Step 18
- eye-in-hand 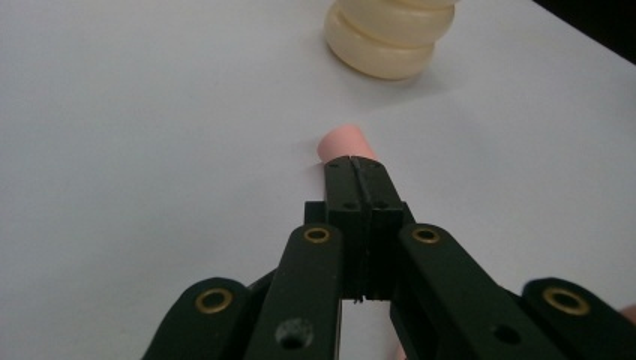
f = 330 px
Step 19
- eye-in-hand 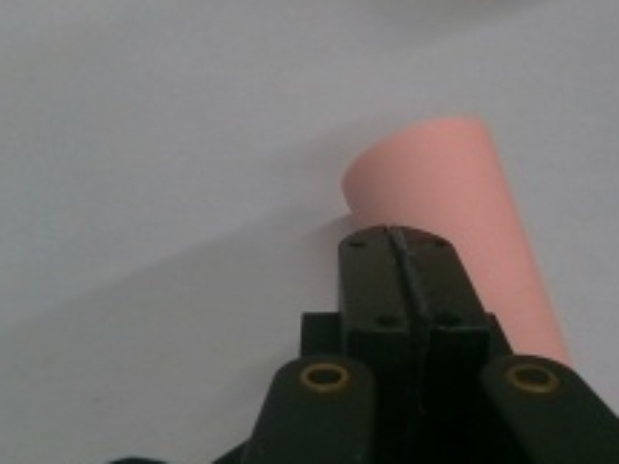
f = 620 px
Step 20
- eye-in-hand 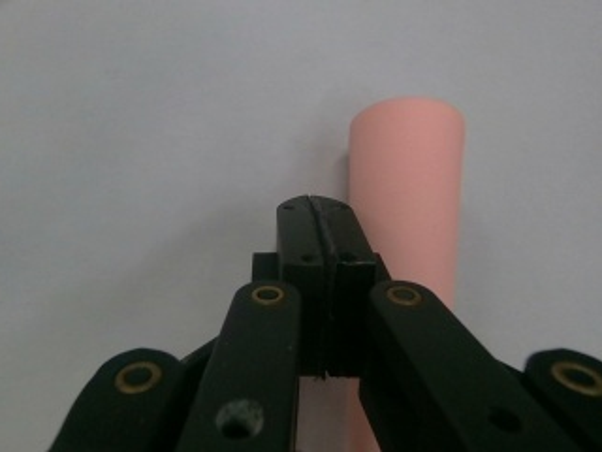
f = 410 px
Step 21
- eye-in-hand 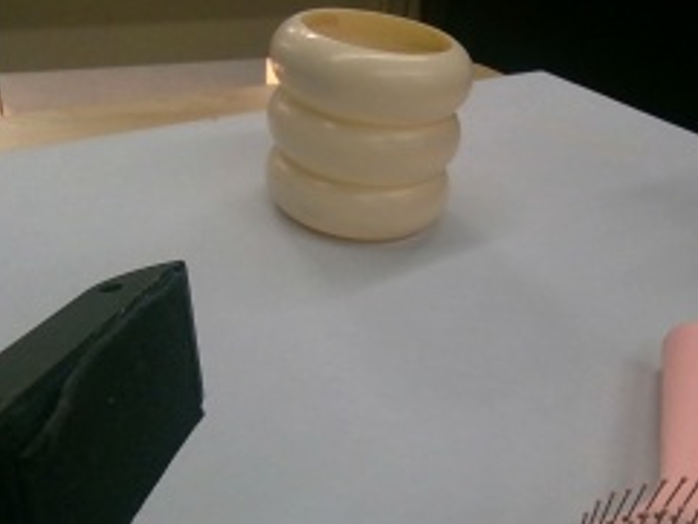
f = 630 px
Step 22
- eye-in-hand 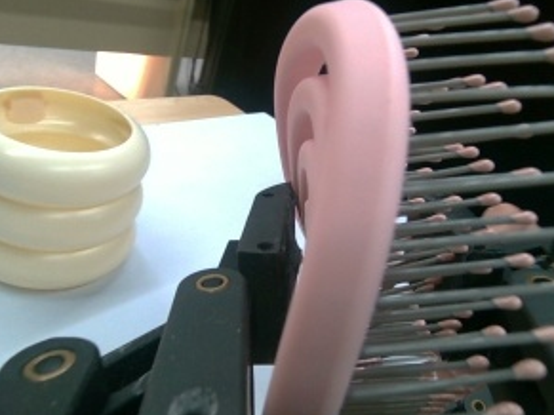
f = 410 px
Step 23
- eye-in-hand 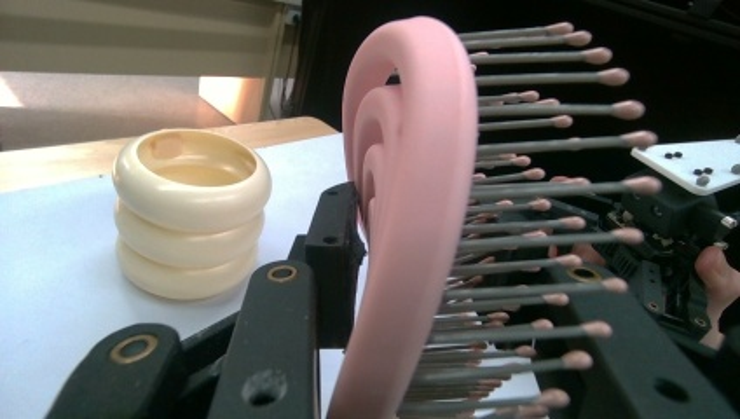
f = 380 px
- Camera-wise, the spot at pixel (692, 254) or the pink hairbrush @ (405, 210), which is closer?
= pink hairbrush @ (405, 210)
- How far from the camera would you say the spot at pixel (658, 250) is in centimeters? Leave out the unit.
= 24.4
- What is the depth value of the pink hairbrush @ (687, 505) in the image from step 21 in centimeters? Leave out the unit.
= 18.2
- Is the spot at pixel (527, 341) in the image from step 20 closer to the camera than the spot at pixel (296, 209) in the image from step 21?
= yes
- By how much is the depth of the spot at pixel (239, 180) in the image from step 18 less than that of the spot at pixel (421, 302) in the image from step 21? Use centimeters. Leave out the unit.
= 10.8
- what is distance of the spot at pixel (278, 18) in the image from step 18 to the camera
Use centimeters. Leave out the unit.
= 31.2
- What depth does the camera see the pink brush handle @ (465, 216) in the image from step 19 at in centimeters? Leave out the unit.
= 11.4
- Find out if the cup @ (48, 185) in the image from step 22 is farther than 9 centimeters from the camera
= yes
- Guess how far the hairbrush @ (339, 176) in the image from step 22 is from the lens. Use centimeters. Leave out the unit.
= 5.0
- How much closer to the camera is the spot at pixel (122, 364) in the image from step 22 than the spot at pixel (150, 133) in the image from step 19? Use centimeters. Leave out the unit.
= 6.7
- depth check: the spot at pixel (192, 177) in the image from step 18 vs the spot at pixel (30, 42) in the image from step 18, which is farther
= spot at pixel (30, 42) in the image from step 18
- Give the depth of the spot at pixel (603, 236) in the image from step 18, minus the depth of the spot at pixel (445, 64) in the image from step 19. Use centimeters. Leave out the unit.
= 7.5
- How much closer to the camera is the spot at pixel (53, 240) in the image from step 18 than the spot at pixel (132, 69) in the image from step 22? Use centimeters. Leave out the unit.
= 182.0
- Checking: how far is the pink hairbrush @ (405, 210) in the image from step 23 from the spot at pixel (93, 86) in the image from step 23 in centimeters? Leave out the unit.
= 240.0
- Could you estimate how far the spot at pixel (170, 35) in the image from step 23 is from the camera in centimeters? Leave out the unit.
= 142.4
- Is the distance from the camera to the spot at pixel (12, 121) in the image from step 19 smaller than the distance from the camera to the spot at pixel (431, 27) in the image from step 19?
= yes
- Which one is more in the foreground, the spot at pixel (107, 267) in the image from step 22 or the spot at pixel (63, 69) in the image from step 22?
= spot at pixel (107, 267) in the image from step 22
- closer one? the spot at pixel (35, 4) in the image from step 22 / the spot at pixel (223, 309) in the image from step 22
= spot at pixel (223, 309) in the image from step 22
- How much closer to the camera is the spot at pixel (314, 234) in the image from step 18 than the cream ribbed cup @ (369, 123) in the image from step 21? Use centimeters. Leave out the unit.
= 22.3
